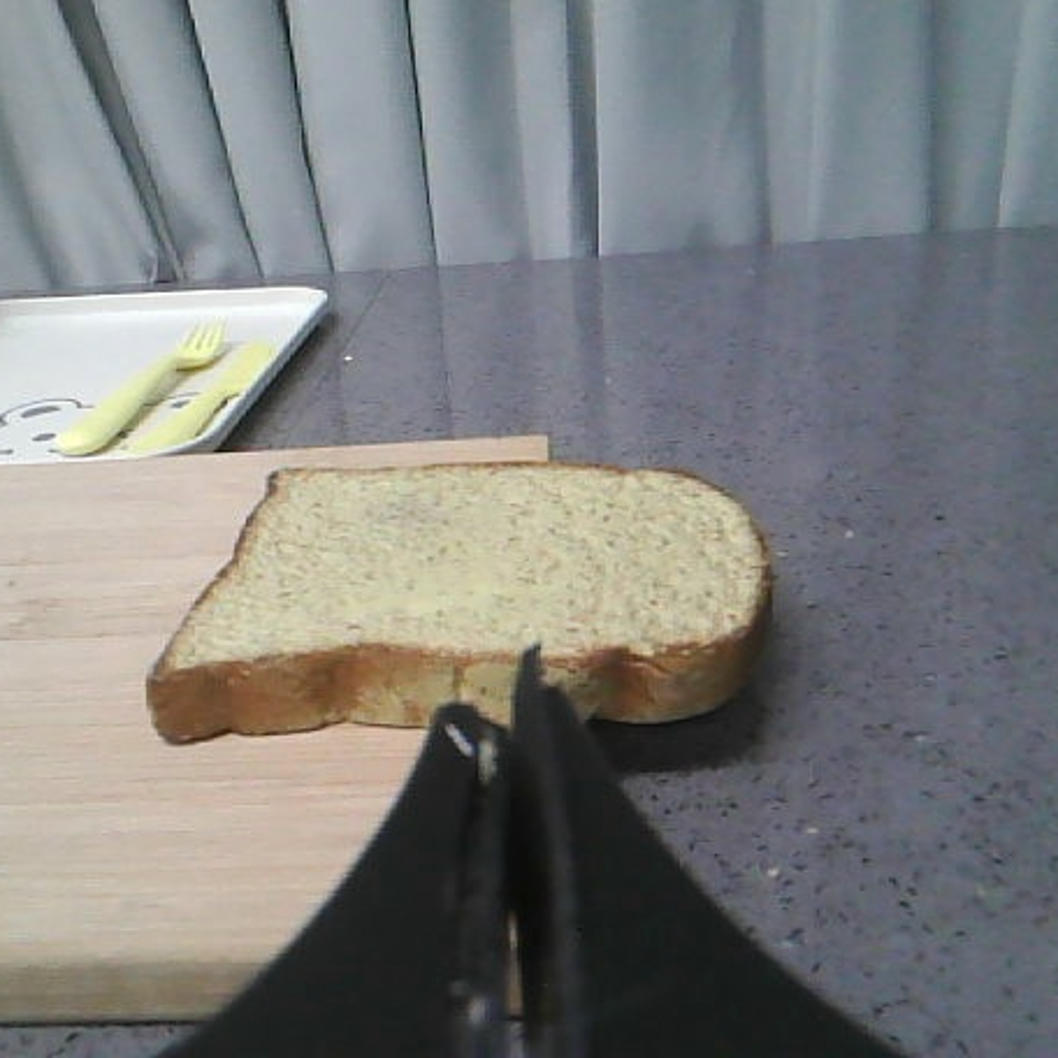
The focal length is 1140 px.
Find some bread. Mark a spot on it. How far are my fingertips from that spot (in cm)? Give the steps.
Where the fingertips would meet: at (514, 787), depth ≈ 11.7 cm
Bread: at (381, 595), depth ≈ 27.7 cm
Forward = object depth - fingertip depth = 27.7 - 11.7 = 16.0 cm
Right of the fingertips ≈ -2.8 cm
Down from the fingertips ≈ -0.3 cm
Total distance = sqrt(forward^2 + right^2 + down^2) = sqrt(16.0^2 + (-2.8)^2 + (-0.3)^2) = 16.2 cm
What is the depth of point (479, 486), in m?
0.331
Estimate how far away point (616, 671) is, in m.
0.248
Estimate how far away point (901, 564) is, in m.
0.340
